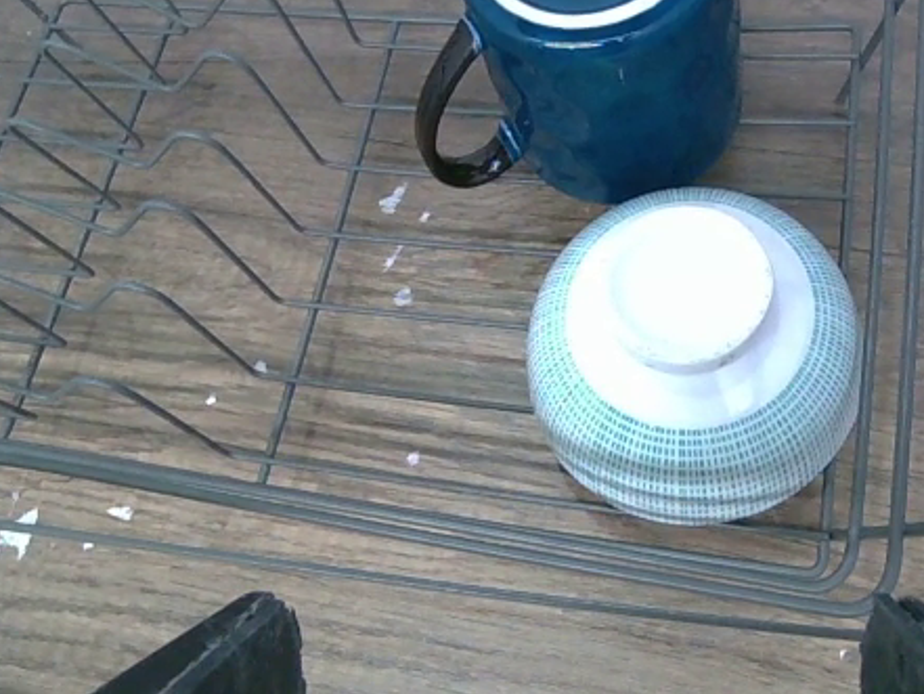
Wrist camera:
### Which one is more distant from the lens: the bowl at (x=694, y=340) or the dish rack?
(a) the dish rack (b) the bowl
a

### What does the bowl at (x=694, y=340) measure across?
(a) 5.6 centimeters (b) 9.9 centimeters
b

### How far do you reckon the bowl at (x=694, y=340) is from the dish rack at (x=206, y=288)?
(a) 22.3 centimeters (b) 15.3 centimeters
a

